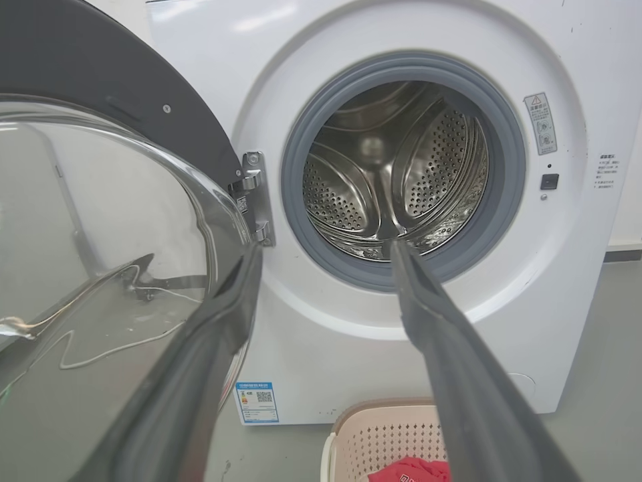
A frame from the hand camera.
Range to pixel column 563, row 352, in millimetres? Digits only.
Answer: 549
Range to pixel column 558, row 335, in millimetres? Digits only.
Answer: 533
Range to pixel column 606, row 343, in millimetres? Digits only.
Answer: 792
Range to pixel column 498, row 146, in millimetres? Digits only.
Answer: 443
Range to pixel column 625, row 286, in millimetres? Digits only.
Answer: 984
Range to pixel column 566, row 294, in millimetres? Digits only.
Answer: 499
